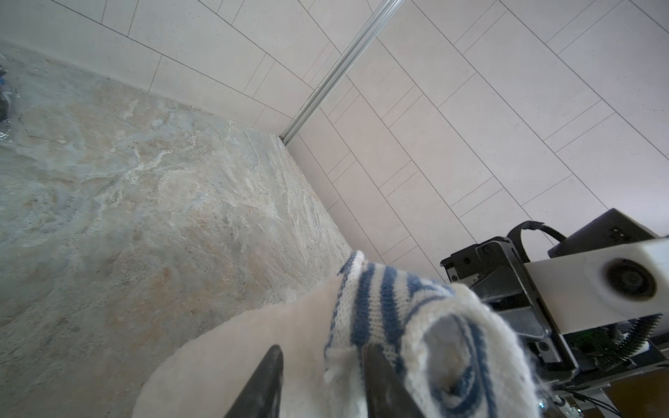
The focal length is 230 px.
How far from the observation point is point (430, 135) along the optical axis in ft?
2.29

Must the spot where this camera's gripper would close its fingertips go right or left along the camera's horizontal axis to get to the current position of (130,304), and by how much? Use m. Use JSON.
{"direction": "left", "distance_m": 0.221}

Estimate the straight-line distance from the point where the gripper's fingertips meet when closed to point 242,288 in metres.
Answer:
0.33

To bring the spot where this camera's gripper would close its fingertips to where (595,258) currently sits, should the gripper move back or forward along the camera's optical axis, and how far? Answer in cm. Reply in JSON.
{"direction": "forward", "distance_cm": 5.6}

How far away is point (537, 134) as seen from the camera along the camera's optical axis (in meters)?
0.59

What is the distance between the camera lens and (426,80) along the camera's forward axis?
69.2 centimetres

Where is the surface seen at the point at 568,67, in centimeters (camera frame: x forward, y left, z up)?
(55.8, -58.6, 34.5)

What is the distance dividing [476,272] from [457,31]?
2.400 feet

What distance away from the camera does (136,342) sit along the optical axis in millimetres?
254

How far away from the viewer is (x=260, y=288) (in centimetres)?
41.4

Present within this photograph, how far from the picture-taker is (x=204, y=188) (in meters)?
0.46

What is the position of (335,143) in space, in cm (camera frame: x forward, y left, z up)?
(83.9, -4.2, 26.3)

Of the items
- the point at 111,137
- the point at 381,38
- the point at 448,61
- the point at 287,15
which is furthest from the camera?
the point at 381,38

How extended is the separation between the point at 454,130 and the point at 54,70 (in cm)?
85.6

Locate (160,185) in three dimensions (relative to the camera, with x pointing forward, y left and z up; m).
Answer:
(0.388, 0.270, 0.058)

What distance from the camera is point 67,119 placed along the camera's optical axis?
340 mm

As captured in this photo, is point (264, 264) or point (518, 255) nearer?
point (518, 255)

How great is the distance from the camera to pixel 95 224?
290mm

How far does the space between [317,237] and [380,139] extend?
1.220 feet

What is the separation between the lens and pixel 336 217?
85.7 cm

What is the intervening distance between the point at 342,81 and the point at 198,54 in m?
0.46

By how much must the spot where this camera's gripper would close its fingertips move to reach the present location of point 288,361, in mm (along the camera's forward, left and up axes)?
(24, 16, -15)

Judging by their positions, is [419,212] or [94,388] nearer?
[94,388]

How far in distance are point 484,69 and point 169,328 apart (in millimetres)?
873

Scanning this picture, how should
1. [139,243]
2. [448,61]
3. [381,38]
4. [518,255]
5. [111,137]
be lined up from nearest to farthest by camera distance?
[518,255], [139,243], [111,137], [448,61], [381,38]

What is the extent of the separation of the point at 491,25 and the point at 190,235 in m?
0.86

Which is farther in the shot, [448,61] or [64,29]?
[448,61]
